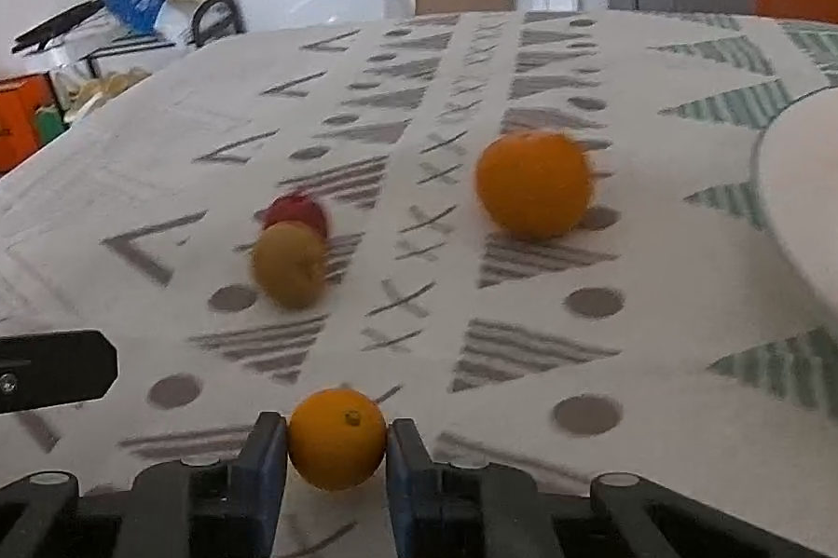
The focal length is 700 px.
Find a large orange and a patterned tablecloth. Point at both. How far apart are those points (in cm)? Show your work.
Large orange: at (534, 184), depth ≈ 22.7 cm
Patterned tablecloth: at (414, 96), depth ≈ 36.2 cm
Gap in the image plane ≈ 6.8 cm
Depth gap = 36.2 - 22.7 = 13.5 cm
Straight-line distance = √(gap in the image plane² + depth gap²) = √(6.8² + 13.5²) = 15.1 cm
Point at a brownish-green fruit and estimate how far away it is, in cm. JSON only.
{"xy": [288, 265], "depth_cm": 22.8}
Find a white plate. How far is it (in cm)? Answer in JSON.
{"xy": [825, 154], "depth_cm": 20.2}
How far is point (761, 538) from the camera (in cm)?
6.7
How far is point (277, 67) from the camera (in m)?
0.46
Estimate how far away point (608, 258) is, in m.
0.22
